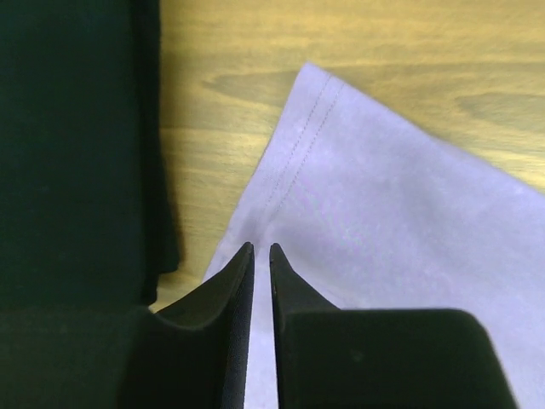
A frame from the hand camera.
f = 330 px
Q1. depth of pixel (27, 107)
(in mm) Reply in plain English.
A1. Its depth is about 144 mm.

Q2. depth of pixel (74, 159)
(in mm) Reply in plain English.
A2. Its depth is about 151 mm.

Q3. depth of pixel (350, 267)
(in mm) Reply in plain English.
A3. Its depth is about 171 mm.

Q4. depth of pixel (484, 296)
(in mm) Reply in plain English.
A4. Its depth is about 160 mm.

Q5. depth of pixel (460, 117)
(in mm) Reply in plain English.
A5. Its depth is about 149 mm.

